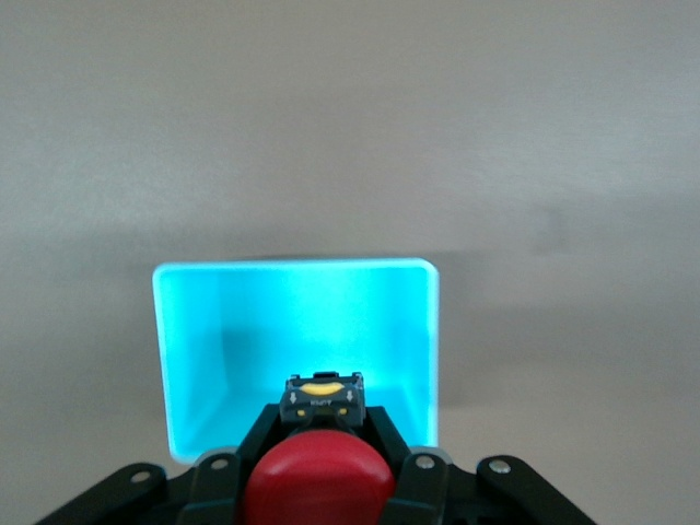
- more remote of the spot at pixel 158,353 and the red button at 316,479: The spot at pixel 158,353.
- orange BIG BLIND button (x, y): Not in view.
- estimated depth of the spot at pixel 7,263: 11 inches.
